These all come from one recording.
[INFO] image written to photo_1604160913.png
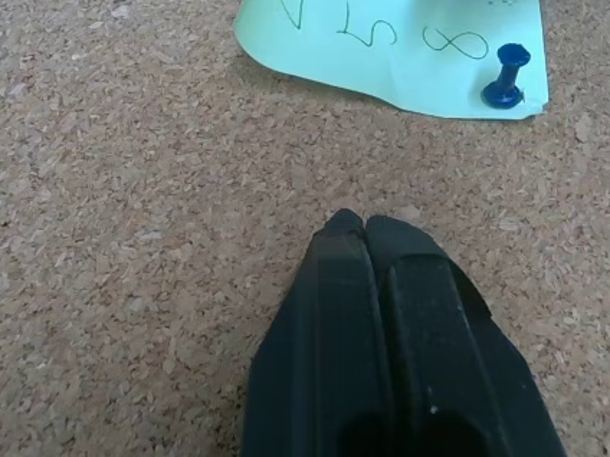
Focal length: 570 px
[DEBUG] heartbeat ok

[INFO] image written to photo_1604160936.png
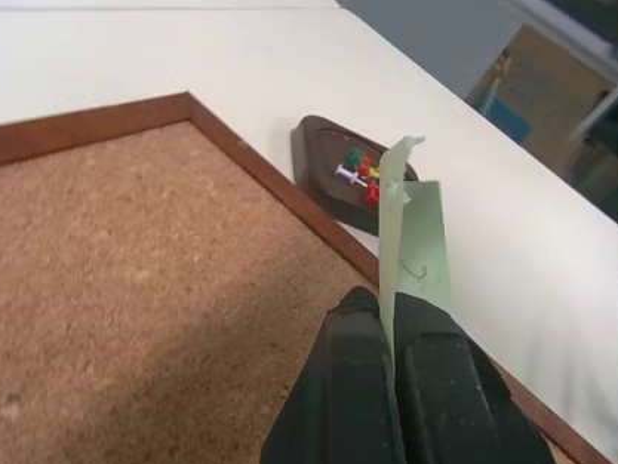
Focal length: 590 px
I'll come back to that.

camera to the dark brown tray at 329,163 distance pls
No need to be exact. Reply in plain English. It's about 0.35 metres away.
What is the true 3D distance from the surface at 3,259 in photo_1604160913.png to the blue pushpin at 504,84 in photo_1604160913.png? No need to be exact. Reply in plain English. About 0.11 metres.
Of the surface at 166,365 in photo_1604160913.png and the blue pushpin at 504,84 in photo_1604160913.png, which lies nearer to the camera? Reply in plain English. That's the surface at 166,365 in photo_1604160913.png.
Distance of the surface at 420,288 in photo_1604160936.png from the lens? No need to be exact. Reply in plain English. Depth: 0.11 metres.
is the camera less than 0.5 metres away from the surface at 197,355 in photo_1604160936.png yep
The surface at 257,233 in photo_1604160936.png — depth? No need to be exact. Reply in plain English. Approximately 0.26 metres.
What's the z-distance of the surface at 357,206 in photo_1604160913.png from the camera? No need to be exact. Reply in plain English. The surface at 357,206 in photo_1604160913.png sits about 0.11 metres away.
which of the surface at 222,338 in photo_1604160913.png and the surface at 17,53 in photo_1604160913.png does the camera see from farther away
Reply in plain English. It would be the surface at 17,53 in photo_1604160913.png.
